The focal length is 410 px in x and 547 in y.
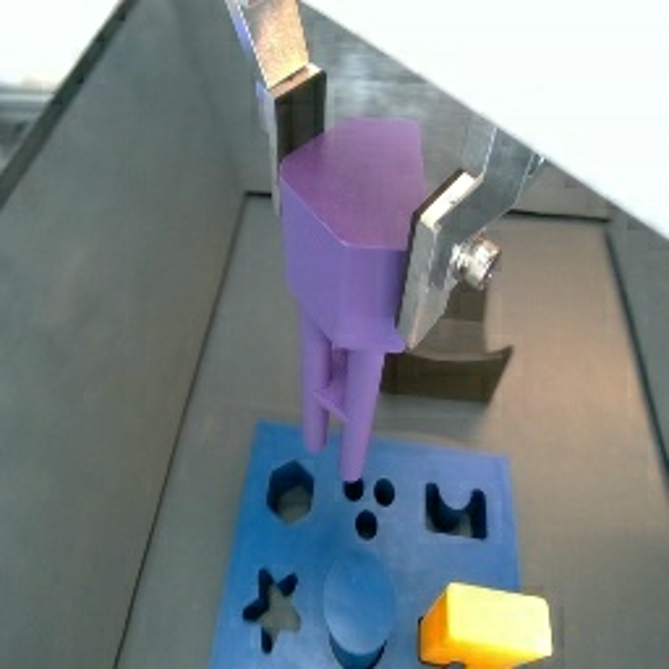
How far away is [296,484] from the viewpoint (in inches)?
15.66

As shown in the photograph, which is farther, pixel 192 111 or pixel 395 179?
pixel 192 111

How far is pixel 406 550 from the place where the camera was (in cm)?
32.9

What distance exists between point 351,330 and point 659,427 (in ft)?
1.388

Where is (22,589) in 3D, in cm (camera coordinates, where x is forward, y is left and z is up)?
(30.6, 23.0, -14.3)

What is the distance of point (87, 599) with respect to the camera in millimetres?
335

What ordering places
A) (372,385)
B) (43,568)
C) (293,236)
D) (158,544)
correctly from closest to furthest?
1. (293,236)
2. (372,385)
3. (43,568)
4. (158,544)

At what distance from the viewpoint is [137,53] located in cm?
50.4

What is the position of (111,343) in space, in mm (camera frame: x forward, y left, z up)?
(398, 211, -5)

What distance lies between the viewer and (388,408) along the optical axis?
0.441 m

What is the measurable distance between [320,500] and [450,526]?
0.125m

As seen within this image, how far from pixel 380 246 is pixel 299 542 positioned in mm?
256

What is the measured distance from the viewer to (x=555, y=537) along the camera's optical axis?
1.230 ft

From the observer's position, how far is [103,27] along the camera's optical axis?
48.8cm

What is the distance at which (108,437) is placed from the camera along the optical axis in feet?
1.236

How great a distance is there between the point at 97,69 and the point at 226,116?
0.549 feet

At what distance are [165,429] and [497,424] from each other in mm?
345

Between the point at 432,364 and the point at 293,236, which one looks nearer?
the point at 293,236

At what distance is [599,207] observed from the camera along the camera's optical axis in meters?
0.542

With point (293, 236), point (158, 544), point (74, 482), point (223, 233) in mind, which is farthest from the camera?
point (223, 233)

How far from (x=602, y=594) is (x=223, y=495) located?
1.150ft

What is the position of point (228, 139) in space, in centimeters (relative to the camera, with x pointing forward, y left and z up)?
(58.6, 14.1, 21.3)

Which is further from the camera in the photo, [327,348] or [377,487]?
[377,487]
